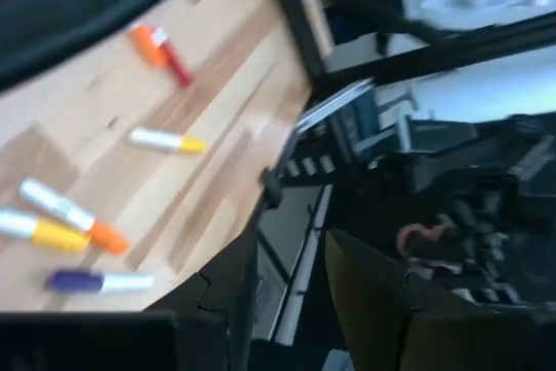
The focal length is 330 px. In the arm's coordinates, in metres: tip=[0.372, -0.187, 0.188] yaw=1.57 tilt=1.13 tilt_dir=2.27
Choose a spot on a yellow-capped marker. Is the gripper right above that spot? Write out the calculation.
Yellow-capped marker: pixel (165, 140)
Going straight down, the gripper lands at: (18, 263)
Error right in the image ≈ 0.093 m
Error up in the image ≈ 0.114 m
Image right, in the arm's axes = (cos(yaw), sin(yaw)) = (cos(1.57), sin(1.57)) = (0.001, 1.000)
Image up, in the arm's axes = (-sin(yaw), cos(yaw)) = (-1.000, 0.001)
Move = error right × image right + error up × image up = 0.093 × (0.001, 1.000) + 0.114 × (-1.000, 0.001) = (-0.114, 0.093) m
Target = tip + move = (0.372, -0.187) + (-0.114, 0.093) = (0.258, -0.094) m
Length of the move = √((-0.114)² + 0.093²) = 0.147 m
Lined up (within 0.02 m)? 0.147 ≥ 0.02, so no
